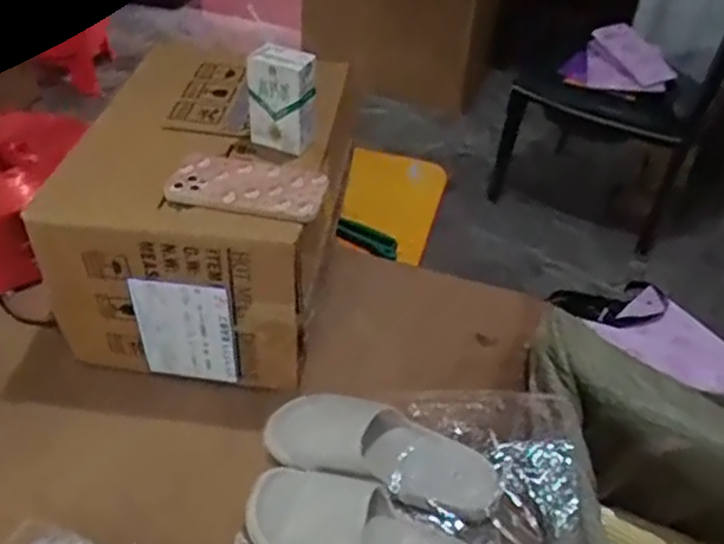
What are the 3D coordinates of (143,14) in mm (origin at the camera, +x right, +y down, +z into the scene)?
(-828, -976, 2706)

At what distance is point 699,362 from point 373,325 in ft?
1.587

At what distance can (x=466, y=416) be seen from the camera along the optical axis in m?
0.787

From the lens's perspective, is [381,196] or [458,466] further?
[381,196]

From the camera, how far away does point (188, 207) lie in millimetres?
708

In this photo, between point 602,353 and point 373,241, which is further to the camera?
point 373,241

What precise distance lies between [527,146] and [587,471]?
69.54 inches

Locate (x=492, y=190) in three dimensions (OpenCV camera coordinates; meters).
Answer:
(0.359, -0.223, 1.961)

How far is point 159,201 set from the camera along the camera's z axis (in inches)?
28.24

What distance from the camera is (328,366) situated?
958 mm

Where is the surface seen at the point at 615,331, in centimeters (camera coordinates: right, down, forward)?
(37.1, 8.7, 104.2)

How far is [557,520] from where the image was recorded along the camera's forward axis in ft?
2.108

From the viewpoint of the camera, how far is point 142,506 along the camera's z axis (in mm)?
735

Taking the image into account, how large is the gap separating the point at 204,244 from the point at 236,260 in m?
0.035

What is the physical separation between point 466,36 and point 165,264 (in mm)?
1522

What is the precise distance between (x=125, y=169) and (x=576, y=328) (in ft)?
1.749

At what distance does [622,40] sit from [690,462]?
1209 millimetres

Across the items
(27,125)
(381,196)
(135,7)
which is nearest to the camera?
(27,125)

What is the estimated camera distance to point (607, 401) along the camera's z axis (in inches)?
30.91

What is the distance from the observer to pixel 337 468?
73.2cm

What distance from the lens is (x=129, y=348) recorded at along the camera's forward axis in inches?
31.90

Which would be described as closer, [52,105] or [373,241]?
[373,241]

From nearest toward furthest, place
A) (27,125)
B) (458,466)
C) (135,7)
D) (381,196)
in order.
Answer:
(458,466), (27,125), (381,196), (135,7)
